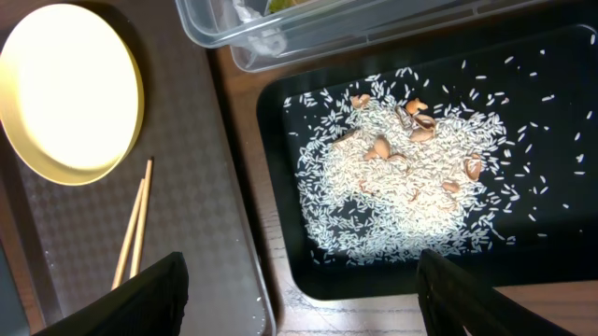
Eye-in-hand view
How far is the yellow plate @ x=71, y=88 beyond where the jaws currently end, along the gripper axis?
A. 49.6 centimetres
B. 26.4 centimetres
B.
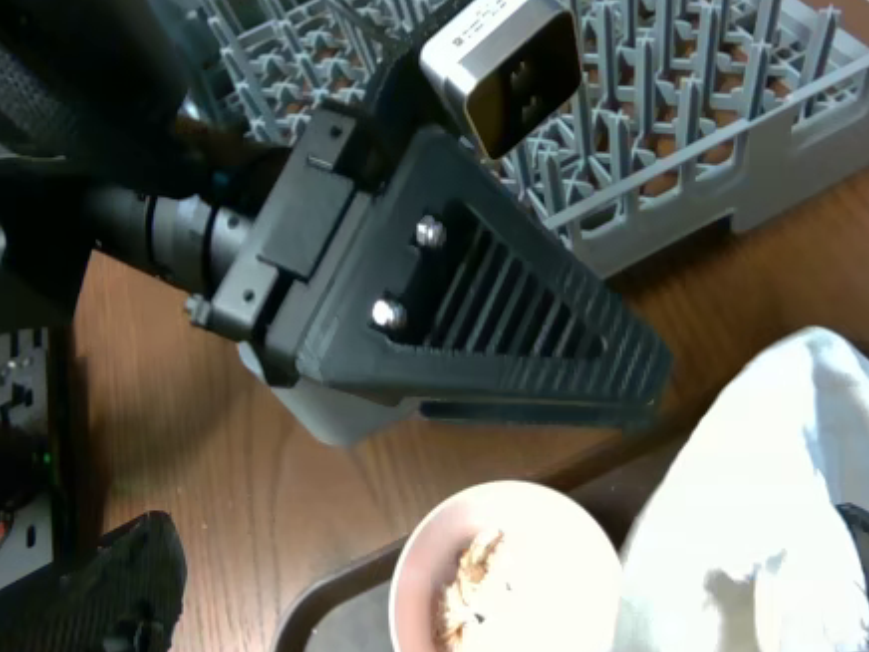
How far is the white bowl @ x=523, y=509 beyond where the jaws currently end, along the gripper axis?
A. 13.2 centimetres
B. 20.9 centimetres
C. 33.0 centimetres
B.
